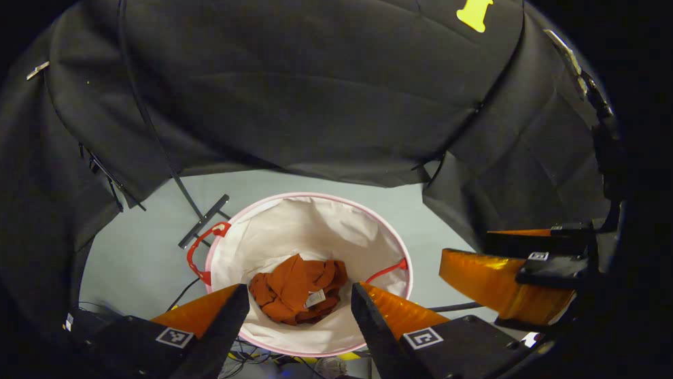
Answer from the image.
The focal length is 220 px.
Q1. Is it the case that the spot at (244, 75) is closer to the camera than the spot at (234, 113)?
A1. yes

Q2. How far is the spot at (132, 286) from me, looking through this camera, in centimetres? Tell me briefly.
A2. 57.4 centimetres or so.

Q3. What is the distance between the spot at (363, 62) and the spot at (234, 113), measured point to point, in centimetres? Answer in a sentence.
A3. I get 42.4 centimetres.

